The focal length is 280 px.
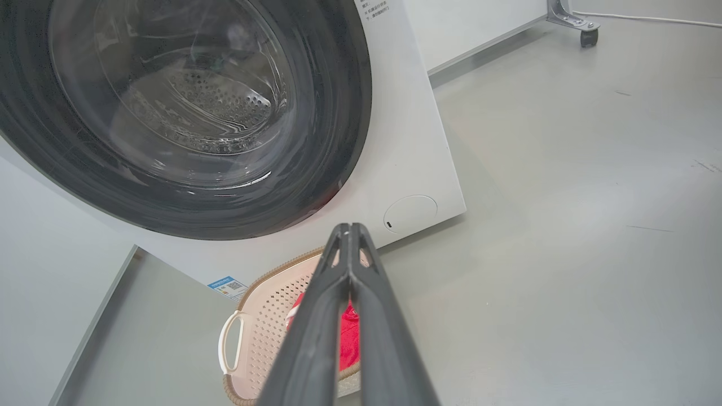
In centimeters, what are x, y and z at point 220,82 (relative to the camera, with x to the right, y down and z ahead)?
(-20.9, -21.2, 40.5)

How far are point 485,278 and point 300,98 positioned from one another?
0.426 meters

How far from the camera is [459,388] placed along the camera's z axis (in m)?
0.405

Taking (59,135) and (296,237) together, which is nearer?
(59,135)

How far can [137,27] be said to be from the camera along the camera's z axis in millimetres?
336

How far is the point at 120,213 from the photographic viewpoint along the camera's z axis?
44.2 centimetres

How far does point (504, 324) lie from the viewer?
432 millimetres

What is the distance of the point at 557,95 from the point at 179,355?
1.244m

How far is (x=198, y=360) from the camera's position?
0.716 m

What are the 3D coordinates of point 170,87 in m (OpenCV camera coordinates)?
(-0.281, -0.202, 0.400)

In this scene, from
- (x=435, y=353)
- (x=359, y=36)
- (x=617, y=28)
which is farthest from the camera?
(x=617, y=28)

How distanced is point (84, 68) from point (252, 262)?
15.58 inches

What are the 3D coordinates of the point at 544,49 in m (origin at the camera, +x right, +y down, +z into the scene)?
(0.597, -0.573, 0.879)

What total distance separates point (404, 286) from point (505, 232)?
0.223m

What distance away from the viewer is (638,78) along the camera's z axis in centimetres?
61.7

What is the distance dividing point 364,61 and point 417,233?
39.0cm

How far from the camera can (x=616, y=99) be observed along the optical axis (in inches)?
23.97

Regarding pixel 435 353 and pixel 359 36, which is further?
pixel 435 353

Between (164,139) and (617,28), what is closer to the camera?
(164,139)

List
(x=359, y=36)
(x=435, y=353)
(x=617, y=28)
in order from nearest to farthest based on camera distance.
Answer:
(x=359, y=36) < (x=435, y=353) < (x=617, y=28)

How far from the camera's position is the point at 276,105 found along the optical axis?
423 millimetres

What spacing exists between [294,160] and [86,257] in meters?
1.180

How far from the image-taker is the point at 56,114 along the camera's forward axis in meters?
0.351
